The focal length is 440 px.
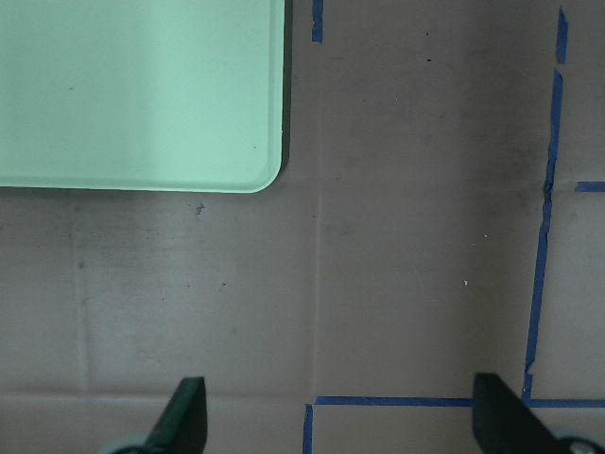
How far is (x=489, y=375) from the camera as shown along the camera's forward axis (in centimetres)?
14.0

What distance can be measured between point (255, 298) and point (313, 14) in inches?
11.23

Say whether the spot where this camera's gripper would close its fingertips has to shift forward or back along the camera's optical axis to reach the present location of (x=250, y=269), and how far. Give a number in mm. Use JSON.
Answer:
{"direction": "forward", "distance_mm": 293}

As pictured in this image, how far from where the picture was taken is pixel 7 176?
438 millimetres

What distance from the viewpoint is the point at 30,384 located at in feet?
1.553

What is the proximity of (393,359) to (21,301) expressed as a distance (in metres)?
0.397

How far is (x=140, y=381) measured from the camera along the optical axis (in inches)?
18.58

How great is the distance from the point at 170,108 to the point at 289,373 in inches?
11.74

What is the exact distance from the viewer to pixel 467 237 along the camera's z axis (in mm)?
447

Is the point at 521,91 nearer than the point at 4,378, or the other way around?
the point at 521,91

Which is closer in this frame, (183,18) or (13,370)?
(183,18)

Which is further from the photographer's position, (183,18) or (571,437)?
(571,437)

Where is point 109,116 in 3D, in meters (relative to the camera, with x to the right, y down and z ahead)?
(-0.190, -0.109, 0.428)

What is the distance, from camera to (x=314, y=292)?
1.498ft

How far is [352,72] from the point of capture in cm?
42.4

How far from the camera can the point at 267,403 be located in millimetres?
475

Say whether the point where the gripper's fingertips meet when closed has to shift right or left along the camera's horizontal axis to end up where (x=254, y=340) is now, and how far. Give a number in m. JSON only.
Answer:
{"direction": "left", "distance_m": 0.064}

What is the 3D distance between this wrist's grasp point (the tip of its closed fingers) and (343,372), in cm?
32.4

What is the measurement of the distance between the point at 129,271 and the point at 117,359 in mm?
98

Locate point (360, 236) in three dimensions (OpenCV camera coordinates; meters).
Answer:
(0.058, 0.008, 0.448)

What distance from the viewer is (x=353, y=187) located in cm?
44.0

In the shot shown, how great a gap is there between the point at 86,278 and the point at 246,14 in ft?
1.015

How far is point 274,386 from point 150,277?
17.5 cm

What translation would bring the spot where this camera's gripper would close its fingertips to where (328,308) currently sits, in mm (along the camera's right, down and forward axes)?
(14, 26, 299)

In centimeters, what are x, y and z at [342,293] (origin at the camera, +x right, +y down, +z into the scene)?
(4.0, 6.8, 45.6)
